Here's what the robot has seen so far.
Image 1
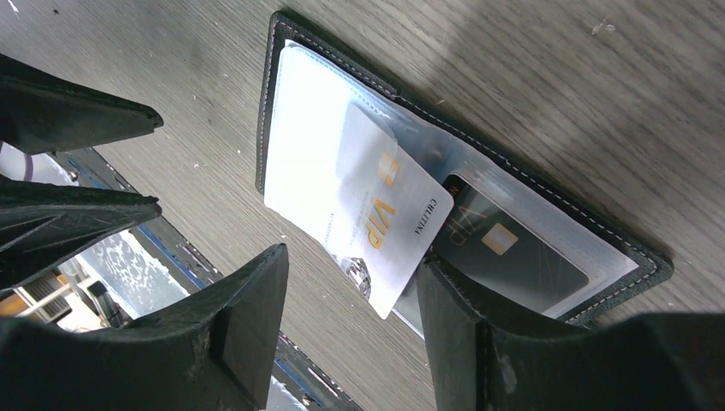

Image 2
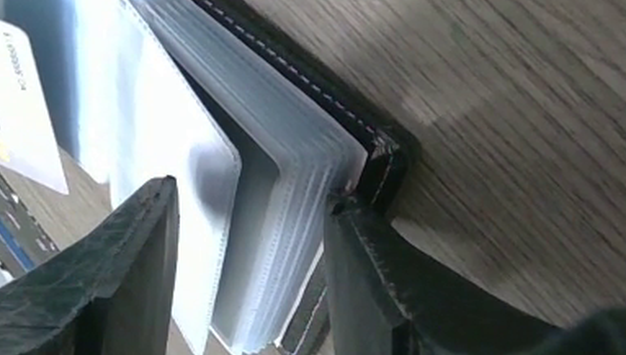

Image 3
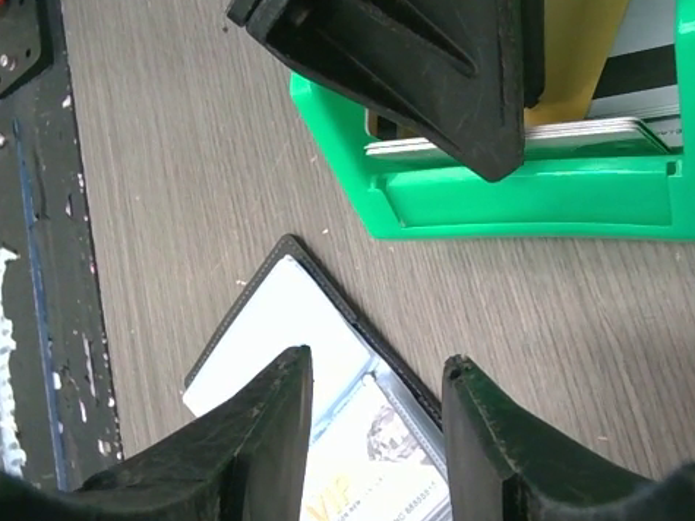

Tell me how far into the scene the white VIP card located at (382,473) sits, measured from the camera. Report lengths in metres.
approximately 0.240 m

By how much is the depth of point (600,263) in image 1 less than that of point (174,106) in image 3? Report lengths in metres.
0.243 m

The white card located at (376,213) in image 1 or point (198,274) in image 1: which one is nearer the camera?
the white card located at (376,213) in image 1

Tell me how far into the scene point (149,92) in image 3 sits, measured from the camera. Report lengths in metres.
approximately 0.373 m

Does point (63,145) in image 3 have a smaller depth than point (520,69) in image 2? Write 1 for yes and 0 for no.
0

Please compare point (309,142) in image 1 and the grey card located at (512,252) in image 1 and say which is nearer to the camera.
the grey card located at (512,252) in image 1

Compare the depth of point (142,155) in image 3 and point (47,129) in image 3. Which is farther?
point (47,129) in image 3

